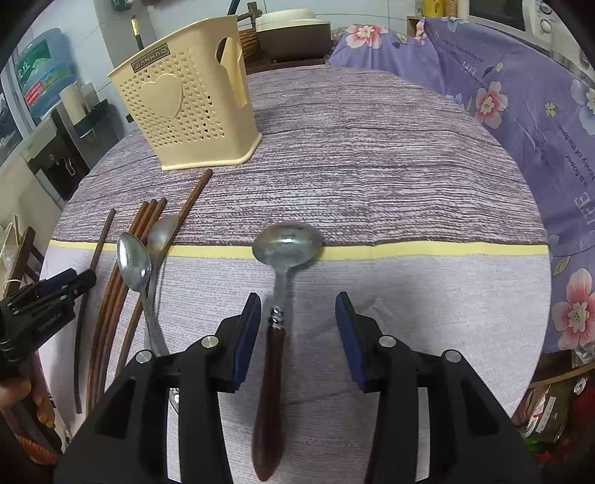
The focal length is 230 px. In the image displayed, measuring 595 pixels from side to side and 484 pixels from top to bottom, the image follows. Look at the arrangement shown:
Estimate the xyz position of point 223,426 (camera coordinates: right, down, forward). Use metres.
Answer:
(-0.043, 0.108, 0.095)

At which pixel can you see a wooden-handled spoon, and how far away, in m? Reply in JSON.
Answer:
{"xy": [273, 357], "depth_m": 0.116}

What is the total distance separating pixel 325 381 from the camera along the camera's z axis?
106mm

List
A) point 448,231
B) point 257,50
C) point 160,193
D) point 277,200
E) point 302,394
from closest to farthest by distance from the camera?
1. point 302,394
2. point 448,231
3. point 277,200
4. point 160,193
5. point 257,50

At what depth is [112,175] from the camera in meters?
0.30

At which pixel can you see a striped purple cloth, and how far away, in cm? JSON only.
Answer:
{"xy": [372, 168], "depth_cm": 19.6}

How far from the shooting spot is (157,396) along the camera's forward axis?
0.05 meters

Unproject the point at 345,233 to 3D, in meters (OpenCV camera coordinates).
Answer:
(0.034, -0.005, 0.160)

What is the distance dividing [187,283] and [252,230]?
0.214ft

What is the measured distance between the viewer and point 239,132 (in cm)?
20.9

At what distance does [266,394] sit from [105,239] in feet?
0.81

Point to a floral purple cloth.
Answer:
[521, 112]

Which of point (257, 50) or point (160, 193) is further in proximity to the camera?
point (257, 50)

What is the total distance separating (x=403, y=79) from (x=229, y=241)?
1.448ft

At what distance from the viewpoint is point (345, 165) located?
0.20m

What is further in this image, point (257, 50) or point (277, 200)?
point (257, 50)

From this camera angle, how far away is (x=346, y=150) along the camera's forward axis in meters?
0.22

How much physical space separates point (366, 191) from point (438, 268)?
0.282 feet

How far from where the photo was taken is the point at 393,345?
0.07 meters

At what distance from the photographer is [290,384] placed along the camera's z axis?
0.11m
